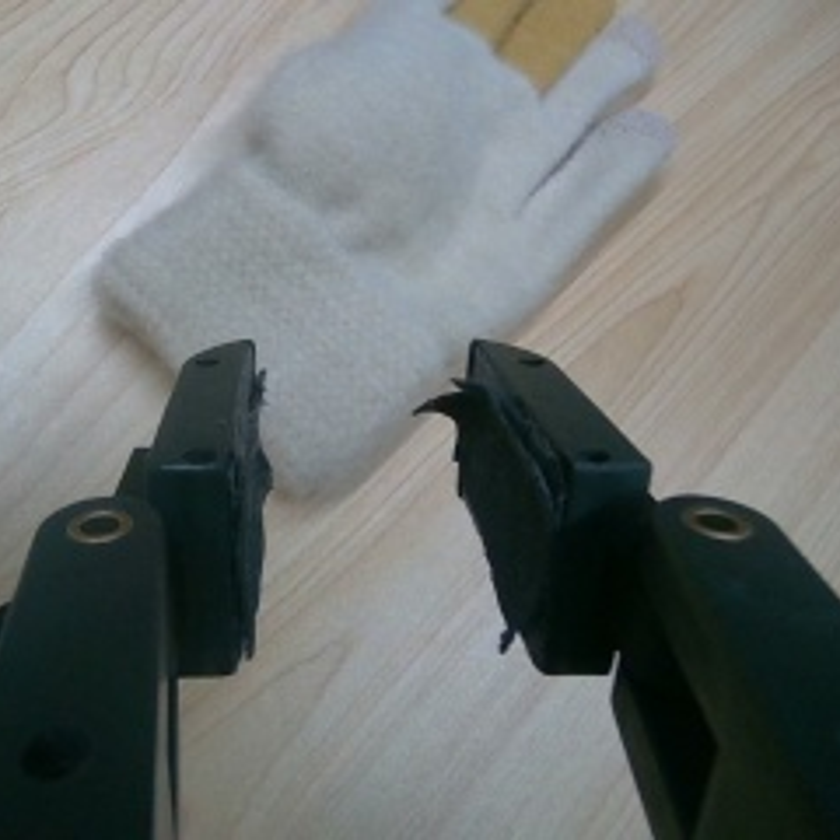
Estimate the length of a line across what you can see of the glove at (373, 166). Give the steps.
Real span: about 8.8 cm
Edges: (279, 70), (521, 318)
Apparent span = sqrt((521 - 279)^2 + (318 - 70)^2) = 347 px
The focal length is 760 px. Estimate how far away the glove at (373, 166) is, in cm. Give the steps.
Depth = focal length * real span / apparent span = 760 * 8.8 / 347 = 19.3 cm
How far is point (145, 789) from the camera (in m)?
0.048
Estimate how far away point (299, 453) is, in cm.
17.3
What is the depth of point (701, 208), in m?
0.235
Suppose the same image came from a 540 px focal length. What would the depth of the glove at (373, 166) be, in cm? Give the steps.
Depth = focal length * real span / apparent span = 540 * 8.8 / 347 = 13.7 cm
